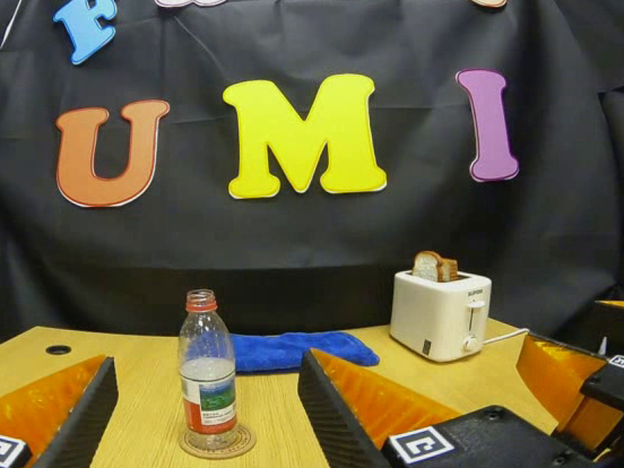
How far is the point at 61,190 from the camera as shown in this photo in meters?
0.675

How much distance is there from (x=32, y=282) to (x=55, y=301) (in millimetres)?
85

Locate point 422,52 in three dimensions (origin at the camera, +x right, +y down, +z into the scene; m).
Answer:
(0.307, -0.490, 0.768)

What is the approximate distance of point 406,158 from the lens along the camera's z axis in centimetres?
77.3

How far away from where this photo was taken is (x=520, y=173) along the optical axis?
757mm

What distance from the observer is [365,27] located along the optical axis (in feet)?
2.448

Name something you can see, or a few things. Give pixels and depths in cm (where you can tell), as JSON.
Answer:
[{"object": "round coaster", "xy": [217, 444]}, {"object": "water bottle", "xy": [209, 372]}, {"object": "blue cloth", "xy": [292, 351], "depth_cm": 61.1}, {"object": "white toaster", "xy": [440, 313], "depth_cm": 55.2}]

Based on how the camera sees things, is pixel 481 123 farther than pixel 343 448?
Yes

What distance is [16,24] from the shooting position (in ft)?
2.132

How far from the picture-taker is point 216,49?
726 mm

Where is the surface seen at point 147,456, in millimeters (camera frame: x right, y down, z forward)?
(-172, 314, 327)

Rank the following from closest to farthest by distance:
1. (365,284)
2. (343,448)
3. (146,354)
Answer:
(343,448)
(146,354)
(365,284)

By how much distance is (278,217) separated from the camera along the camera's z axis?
2.432 ft

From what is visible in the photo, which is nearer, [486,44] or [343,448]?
[343,448]

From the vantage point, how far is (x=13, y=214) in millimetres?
653

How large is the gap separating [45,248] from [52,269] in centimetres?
6.1

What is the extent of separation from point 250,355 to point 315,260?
26.3cm

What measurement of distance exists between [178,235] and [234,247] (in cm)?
12.3
